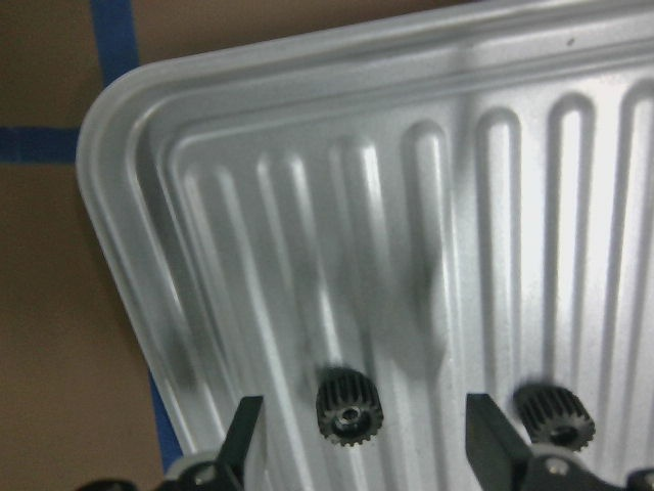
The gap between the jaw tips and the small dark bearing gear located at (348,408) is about 9 mm.
